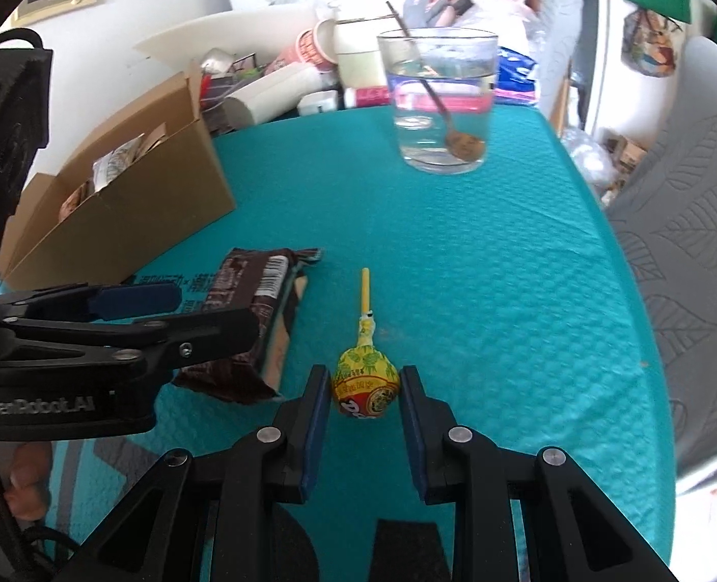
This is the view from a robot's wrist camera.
(1) which one closer to camera, the spot at (406, 393) or the spot at (590, 175)?
Solution: The spot at (406, 393).
(2) State how much farther from the camera the spot at (469, 224) is than the spot at (136, 359). Report lengths in inches. No need to be exact.
Solution: Roughly 5 inches.
(3) Tell me the distance from the viewpoint to the spot at (166, 435). Report lengths in inches. No need to be exact.
Solution: Roughly 5 inches.
(4) What's the spatial distance between the spot at (346, 480) and the spot at (590, 175)? Report lengths in inches. No need to be exact.
Solution: Roughly 69 inches.
